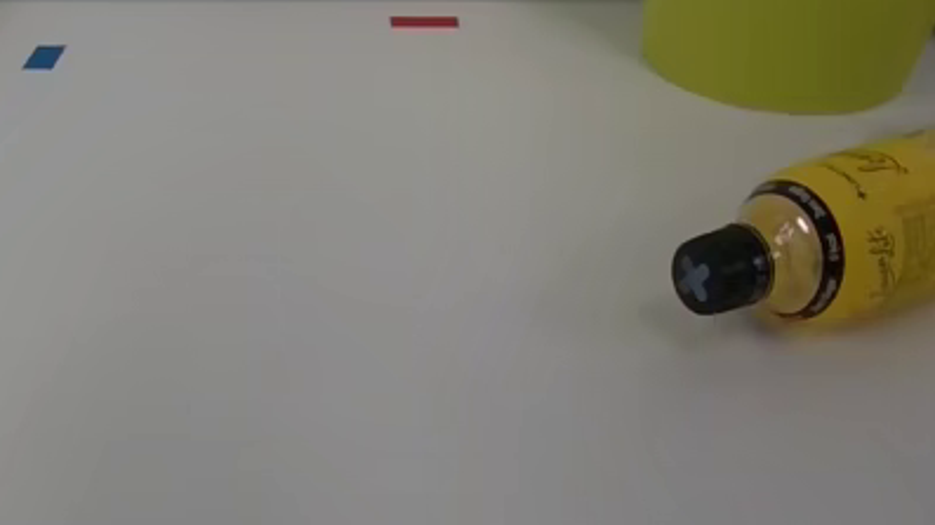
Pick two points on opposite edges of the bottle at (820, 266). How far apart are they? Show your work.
True span ~ 6.2 cm
Opposite edges: (796, 166), (835, 324)
Apparent span = sqrt((835 - 796)**2 + (324 - 166)**2) = 163 px
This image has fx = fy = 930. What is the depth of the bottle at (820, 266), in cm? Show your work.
Depth = focal length * true span / apparent span = 930 * 6.2 / 163 = 35.4 cm
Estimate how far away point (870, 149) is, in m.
0.354
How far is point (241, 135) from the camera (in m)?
0.498
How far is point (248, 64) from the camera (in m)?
0.568
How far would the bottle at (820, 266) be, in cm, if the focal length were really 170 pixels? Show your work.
Depth = focal length * true span / apparent span = 170 * 6.2 / 163 = 6.5 cm
